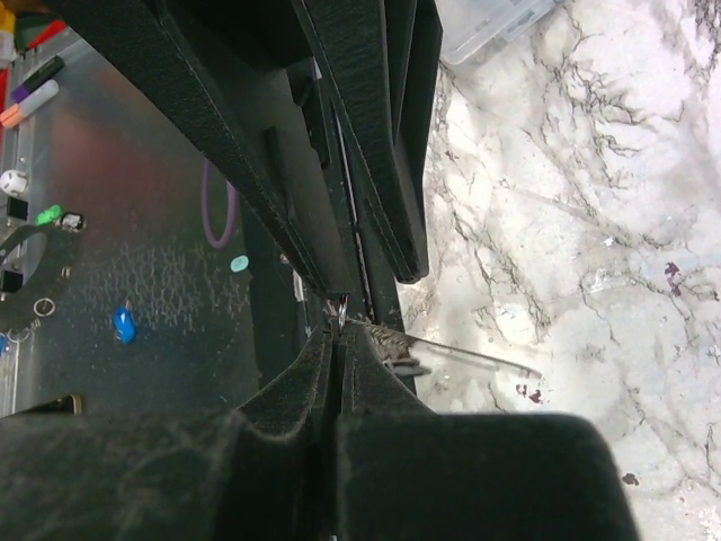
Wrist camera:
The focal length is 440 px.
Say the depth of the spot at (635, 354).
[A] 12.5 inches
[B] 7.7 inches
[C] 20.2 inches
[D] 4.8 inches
[A] 12.5 inches

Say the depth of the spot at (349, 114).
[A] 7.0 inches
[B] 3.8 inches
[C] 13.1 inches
[B] 3.8 inches

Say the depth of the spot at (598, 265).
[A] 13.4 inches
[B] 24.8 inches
[A] 13.4 inches

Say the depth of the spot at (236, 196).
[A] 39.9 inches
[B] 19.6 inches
[B] 19.6 inches

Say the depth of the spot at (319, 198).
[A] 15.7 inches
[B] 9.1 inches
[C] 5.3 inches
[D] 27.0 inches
[C] 5.3 inches

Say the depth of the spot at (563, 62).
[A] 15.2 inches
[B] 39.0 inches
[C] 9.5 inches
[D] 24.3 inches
[A] 15.2 inches

